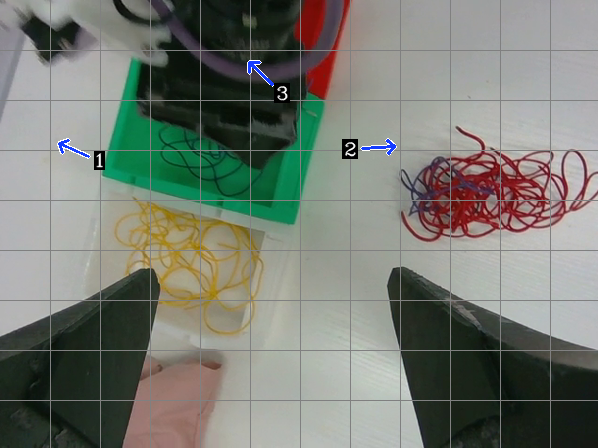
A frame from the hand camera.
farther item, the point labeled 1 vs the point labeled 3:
the point labeled 1
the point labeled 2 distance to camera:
15.4 inches
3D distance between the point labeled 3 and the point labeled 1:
14.5 inches
